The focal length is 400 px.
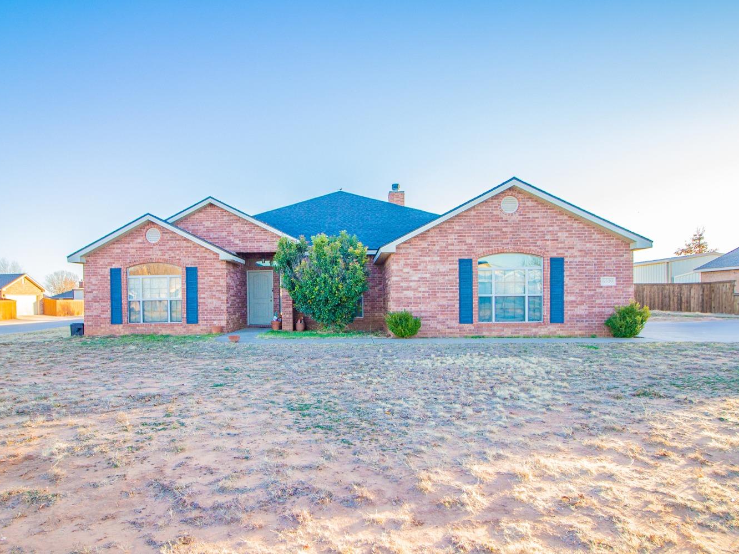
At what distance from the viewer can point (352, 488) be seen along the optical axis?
10.4 ft

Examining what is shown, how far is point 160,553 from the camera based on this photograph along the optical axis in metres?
2.33

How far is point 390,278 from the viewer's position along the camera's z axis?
45.0 ft

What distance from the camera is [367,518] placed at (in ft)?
9.00

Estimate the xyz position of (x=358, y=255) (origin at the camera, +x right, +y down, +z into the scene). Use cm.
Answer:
(-39, -73, 1381)

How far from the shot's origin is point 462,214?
13198mm

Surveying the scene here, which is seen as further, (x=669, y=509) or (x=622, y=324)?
(x=622, y=324)

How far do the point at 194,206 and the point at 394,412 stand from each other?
13.6 m

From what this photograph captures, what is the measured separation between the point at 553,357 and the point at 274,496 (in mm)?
8157

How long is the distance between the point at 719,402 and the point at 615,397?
126 cm

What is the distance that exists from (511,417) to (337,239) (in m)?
9.74

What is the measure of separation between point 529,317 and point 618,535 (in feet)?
37.1

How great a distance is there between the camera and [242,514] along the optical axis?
276 cm

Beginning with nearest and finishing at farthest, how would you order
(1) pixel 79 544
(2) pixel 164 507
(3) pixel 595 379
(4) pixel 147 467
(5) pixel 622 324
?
(1) pixel 79 544 → (2) pixel 164 507 → (4) pixel 147 467 → (3) pixel 595 379 → (5) pixel 622 324

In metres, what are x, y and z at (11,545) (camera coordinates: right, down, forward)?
(-2.20, 1.65, 2.37)

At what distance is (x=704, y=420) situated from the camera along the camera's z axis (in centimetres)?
490

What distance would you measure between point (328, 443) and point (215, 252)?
11557 millimetres

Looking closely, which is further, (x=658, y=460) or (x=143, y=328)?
(x=143, y=328)

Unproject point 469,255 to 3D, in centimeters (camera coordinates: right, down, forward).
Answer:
(324, -68, 1316)

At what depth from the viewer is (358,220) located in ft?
61.0

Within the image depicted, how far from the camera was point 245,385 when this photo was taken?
6.72 m

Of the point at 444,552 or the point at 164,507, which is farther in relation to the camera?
the point at 164,507

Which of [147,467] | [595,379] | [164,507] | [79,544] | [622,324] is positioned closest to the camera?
[79,544]
